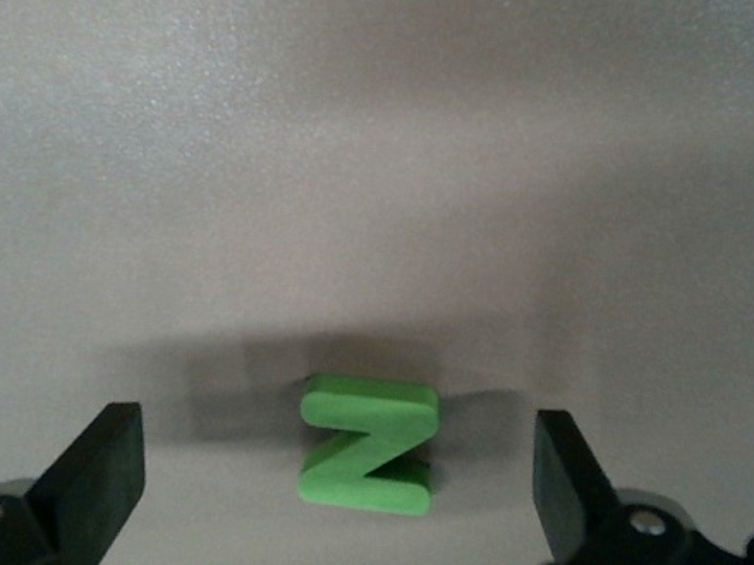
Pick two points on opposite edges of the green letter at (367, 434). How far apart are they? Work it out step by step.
Real size ~ 3.0 cm
Endpoints: (360, 508), (373, 380)
Size in the image = sqrt((373 - 360)**2 + (508 - 380)**2) = 129 px
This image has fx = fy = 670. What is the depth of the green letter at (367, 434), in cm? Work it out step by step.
Depth = focal length * real size / size in the image = 670 * 3.0 / 129 = 15.6 cm
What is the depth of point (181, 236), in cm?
15.0
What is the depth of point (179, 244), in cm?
15.1
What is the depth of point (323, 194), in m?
0.146
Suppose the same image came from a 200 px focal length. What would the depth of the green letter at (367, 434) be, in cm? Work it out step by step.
Depth = focal length * real size / size in the image = 200 * 3.0 / 129 = 4.7 cm
